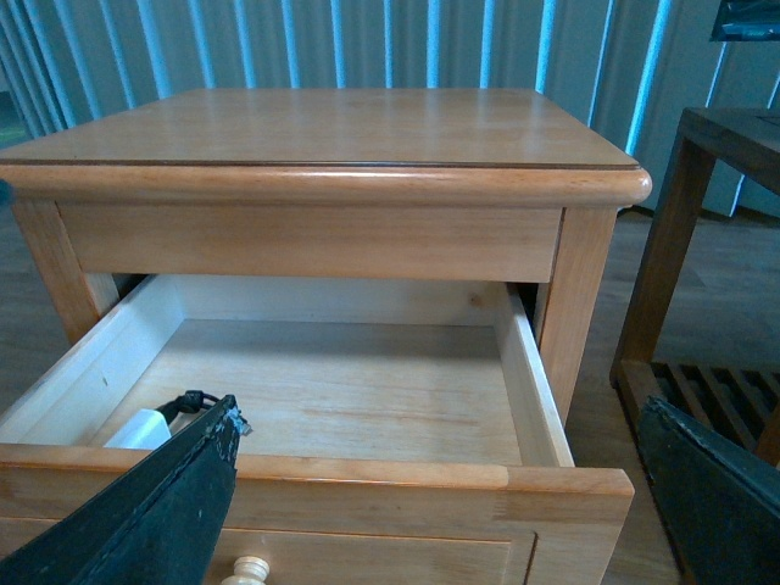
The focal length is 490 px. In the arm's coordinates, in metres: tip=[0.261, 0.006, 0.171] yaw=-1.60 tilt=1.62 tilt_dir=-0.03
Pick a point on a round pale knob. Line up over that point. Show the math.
Round pale knob: pixel (250, 567)
Spot straight below the gripper: below the picture
Offset right in the picture ≈ -0.085 m
Offset up in the picture ≈ 0.077 m
Picture right, in the arm's axes = (cos(yaw), sin(yaw)) = (cos(-1.60), sin(-1.60)) = (-0.029, -1.000)
Picture up, in the arm's axes = (-sin(yaw), cos(yaw)) = (1.000, -0.029)
Move = offset right × picture right + offset up × picture up = -0.085 × (-0.029, -1.000) + 0.077 × (1.000, -0.029) = (0.079, 0.083) m
Target = tip + move = (0.261, 0.006) + (0.079, 0.083) = (0.340, 0.089) m
Distance to move = √(0.079² + 0.083²) = 0.115 m
Lined up before the move (within 0.02 m)? 0.115 ≥ 0.02, so no
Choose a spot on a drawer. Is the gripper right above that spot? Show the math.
Drawer: pixel (407, 439)
Spot straight below the gripper: below the picture
Offset right in the picture ≈ -0.003 m
Offset up in the picture ≈ 0.204 m
Picture right, in the arm's axes = (cos(yaw), sin(yaw)) = (cos(-1.60), sin(-1.60)) = (-0.029, -1.000)
Picture up, in the arm's axes = (-sin(yaw), cos(yaw)) = (1.000, -0.029)
Move = offset right × picture right + offset up × picture up = -0.003 × (-0.029, -1.000) + 0.204 × (1.000, -0.029) = (0.204, -0.003) m
Target = tip + move = (0.261, 0.006) + (0.204, -0.003) = (0.465, 0.003) m
Distance to move = √(0.204² + (-0.003)²) = 0.204 m
Lined up (within 0.02 m)? 0.204 ≥ 0.02, so no
